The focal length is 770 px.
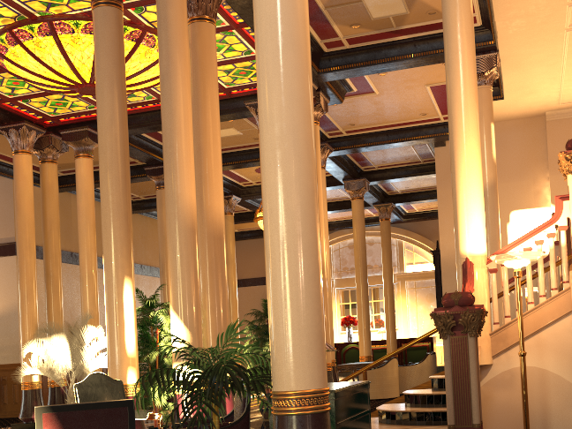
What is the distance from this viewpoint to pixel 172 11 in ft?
30.3

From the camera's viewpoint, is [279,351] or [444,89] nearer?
[279,351]

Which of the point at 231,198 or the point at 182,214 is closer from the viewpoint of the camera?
the point at 182,214

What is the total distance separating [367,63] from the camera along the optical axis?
13412mm

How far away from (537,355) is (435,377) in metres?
1.17

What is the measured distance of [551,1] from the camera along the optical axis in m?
12.3

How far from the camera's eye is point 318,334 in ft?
15.3

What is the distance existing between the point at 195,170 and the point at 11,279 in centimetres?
1134

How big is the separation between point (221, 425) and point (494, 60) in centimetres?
913

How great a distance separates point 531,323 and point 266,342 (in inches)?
227

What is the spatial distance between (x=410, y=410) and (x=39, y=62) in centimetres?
803

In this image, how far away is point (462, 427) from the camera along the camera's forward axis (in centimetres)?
657

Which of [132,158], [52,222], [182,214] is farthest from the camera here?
[132,158]

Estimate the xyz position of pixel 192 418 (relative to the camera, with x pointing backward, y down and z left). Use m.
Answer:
(-4.49, 1.22, 0.54)

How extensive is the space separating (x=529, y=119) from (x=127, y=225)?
12.1 m

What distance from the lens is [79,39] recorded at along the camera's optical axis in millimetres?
11847

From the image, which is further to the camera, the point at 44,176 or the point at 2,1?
the point at 44,176

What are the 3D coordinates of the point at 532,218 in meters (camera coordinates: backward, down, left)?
(-17.91, 0.09, -5.81)

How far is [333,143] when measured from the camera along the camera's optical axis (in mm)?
18752

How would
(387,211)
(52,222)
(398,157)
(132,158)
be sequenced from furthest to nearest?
1. (387,211)
2. (398,157)
3. (132,158)
4. (52,222)

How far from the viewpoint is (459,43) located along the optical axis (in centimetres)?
894

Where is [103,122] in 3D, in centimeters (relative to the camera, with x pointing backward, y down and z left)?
(-929, -104, 211)

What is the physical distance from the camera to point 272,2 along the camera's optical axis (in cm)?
499
